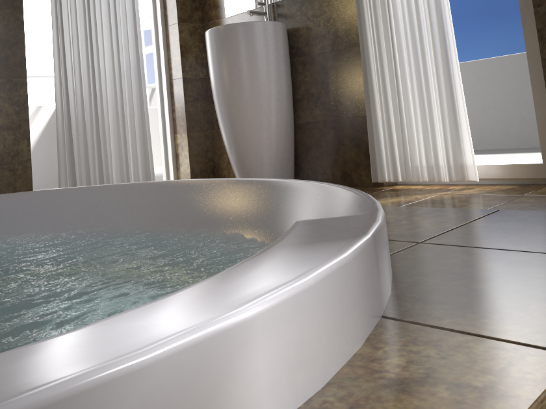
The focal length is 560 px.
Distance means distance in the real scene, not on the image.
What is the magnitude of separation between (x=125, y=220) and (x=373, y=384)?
4.35 ft

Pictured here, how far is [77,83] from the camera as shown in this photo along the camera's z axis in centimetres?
291

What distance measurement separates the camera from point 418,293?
723 mm

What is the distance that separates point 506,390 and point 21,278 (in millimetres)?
985

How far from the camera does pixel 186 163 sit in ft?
11.7

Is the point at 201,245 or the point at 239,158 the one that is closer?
the point at 201,245

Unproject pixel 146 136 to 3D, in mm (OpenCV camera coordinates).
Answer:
(-733, -385, 3236)

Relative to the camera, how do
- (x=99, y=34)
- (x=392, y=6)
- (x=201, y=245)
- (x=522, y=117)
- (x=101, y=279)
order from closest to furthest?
(x=101, y=279) < (x=201, y=245) < (x=392, y=6) < (x=99, y=34) < (x=522, y=117)

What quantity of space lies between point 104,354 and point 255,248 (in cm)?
92

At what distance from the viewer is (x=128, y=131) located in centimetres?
318

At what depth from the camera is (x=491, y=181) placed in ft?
8.50

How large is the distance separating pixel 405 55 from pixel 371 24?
9.3 inches

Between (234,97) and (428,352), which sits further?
(234,97)

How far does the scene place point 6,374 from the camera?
357mm

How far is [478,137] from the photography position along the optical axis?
5109 millimetres

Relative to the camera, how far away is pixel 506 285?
723 mm

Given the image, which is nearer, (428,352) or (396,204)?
(428,352)

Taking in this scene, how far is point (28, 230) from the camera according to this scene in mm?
1761

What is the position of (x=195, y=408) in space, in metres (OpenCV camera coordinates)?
(-0.05, 0.12, 0.39)

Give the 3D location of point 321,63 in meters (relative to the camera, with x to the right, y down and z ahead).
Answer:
(0.26, -0.75, 2.96)

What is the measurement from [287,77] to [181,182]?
1.44 m

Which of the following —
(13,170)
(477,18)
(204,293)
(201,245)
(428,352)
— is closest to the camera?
(204,293)

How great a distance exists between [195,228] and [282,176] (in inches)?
59.4
